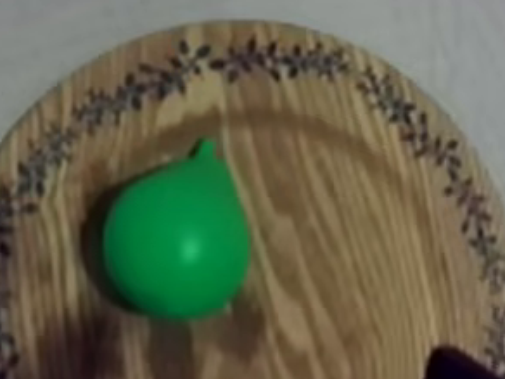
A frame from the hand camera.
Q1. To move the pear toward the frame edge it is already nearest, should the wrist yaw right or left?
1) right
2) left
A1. 1)

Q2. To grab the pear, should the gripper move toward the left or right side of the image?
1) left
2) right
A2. 1)

